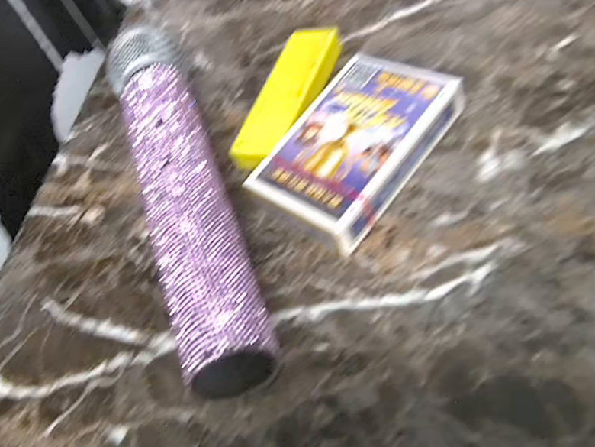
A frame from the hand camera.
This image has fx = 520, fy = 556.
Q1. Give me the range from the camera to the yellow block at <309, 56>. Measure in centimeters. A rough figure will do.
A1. 29

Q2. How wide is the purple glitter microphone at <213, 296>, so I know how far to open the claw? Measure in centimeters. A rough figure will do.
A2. 4

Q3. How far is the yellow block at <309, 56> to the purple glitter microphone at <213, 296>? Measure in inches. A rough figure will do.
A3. 6

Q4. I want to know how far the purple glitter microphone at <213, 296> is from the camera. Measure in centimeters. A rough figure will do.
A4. 20

